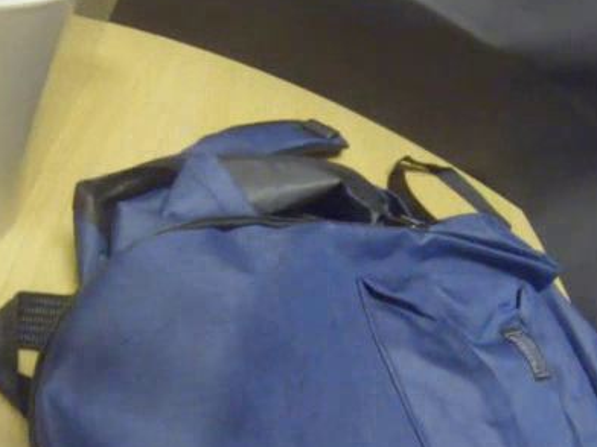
How far is the point at column 474, row 389 from me, looking through this camera?
[A] 9 inches
[B] 6 inches
[C] 14 inches
[D] 22 inches
Answer: A
Estimate how far from the lens the blue fabric schoolbag at column 328, row 424 is.
[A] 13 inches
[B] 7 inches
Answer: B
How far away from the viewer does the point at column 395, row 79 sit?
[A] 83 inches
[B] 45 inches
[C] 24 inches
Answer: C
nearer the camera? the point at column 264, row 240 or the point at column 51, row 166
[A] the point at column 264, row 240
[B] the point at column 51, row 166
Answer: A
